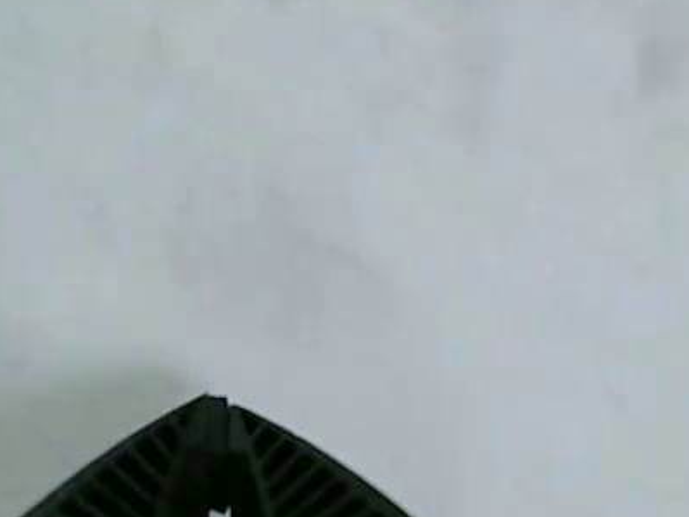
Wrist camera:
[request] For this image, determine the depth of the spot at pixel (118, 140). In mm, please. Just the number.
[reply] 139
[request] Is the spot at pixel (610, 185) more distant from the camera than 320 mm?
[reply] No
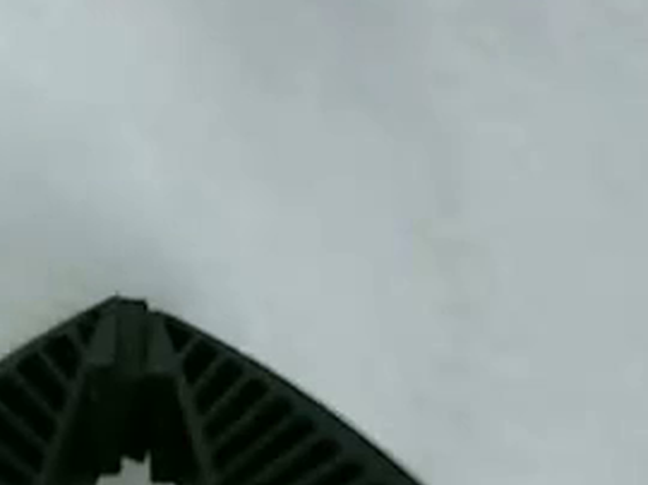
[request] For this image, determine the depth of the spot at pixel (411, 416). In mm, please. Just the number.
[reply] 124
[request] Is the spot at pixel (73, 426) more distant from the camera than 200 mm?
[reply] No
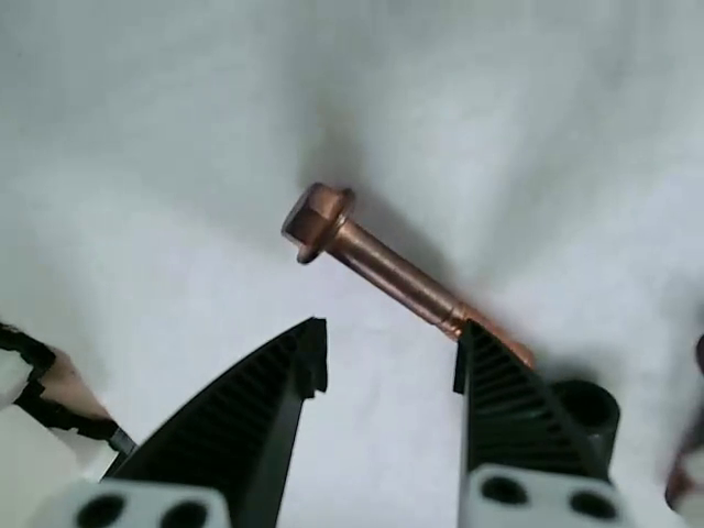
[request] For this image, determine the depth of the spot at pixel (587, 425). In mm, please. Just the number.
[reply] 127
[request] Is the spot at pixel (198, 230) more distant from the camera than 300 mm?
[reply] No
